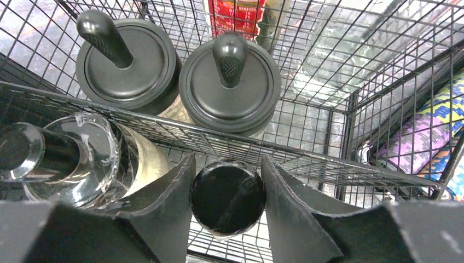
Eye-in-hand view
Input: Do you know how wide the round black container located at <227, 194> is? Tell me briefly.
Output: 1.6 inches or so.
Input: What's the depth to the jar located at <82, 161>? Tell me briefly.
Output: The jar located at <82, 161> sits about 4.8 inches away.
Input: Give me the depth of the round black container located at <227, 194>. Tell me briefly.
Output: 4.9 inches or so.
Input: I'd like the distance from the camera to the round black lid located at <229, 79>. Tell me briefly.
Output: The depth is 5.0 inches.
